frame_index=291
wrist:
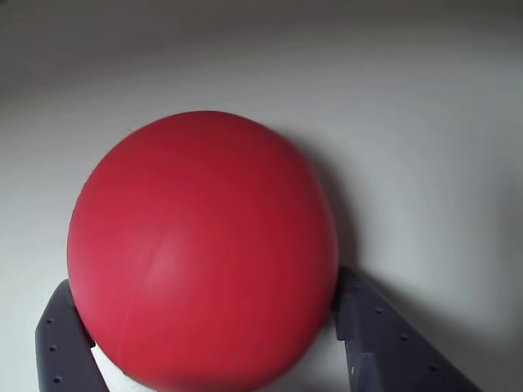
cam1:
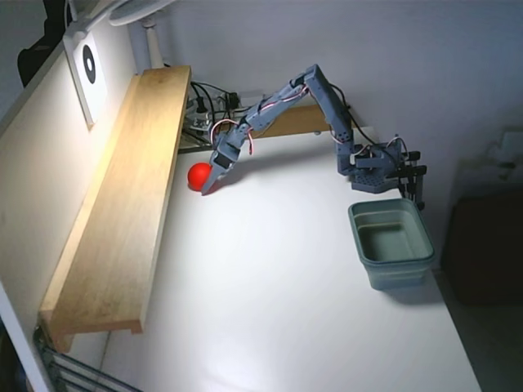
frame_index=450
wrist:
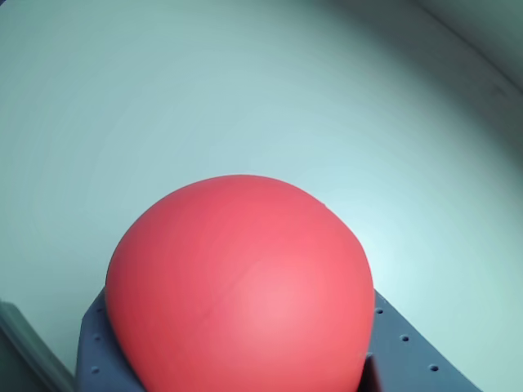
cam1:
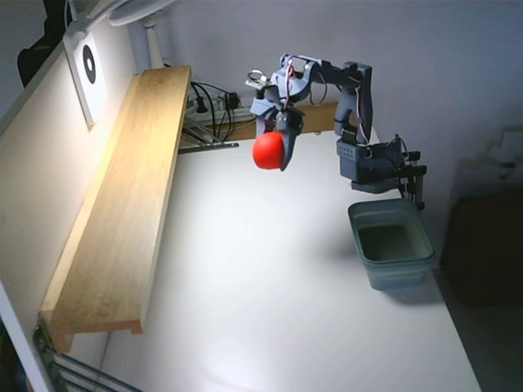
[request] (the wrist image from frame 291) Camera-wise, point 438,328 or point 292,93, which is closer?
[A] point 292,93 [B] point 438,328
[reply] [B]
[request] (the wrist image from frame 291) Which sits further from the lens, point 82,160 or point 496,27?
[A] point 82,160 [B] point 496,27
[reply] [B]
